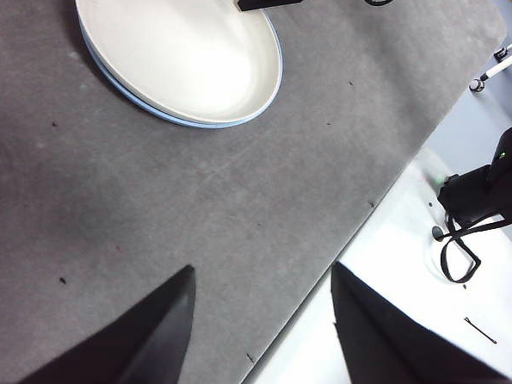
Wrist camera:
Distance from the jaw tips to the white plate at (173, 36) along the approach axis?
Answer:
I'd say 31.0 centimeters.
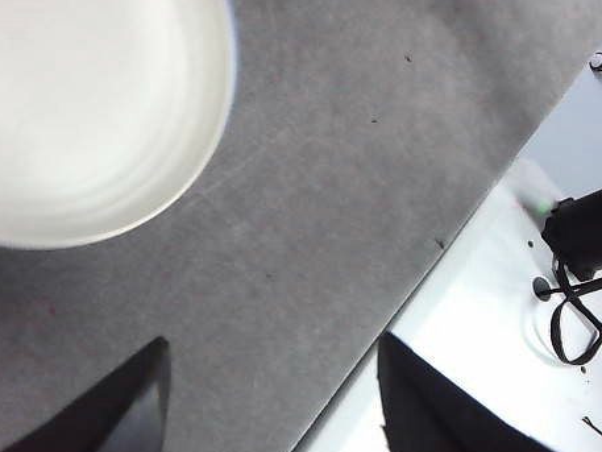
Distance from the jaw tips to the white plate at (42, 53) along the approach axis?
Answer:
I'd say 18.5 centimeters.
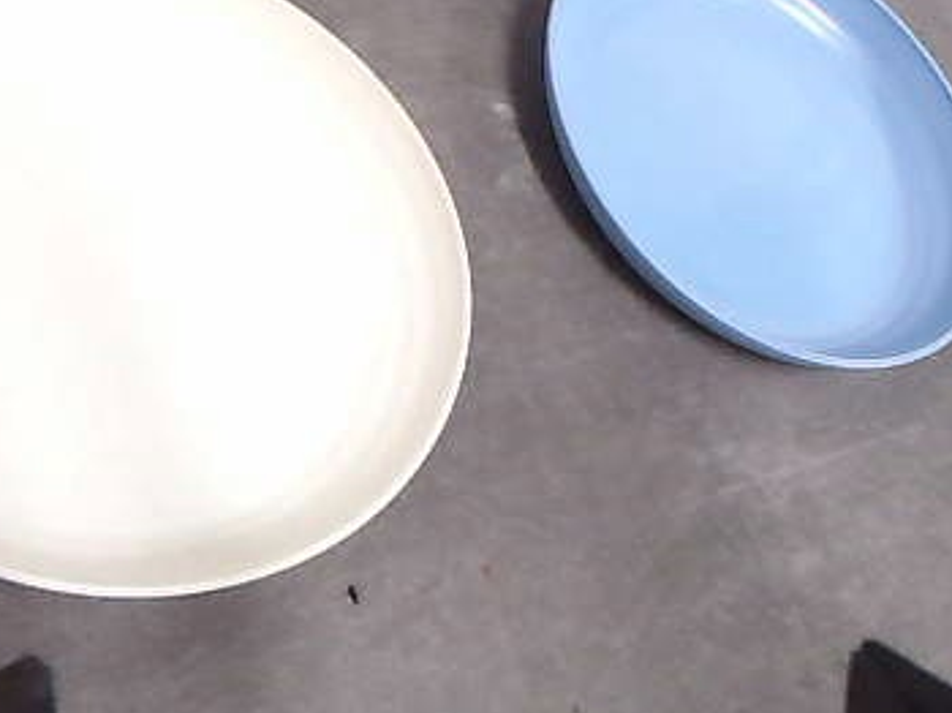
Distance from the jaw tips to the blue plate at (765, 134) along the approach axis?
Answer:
I'd say 38.7 centimeters.
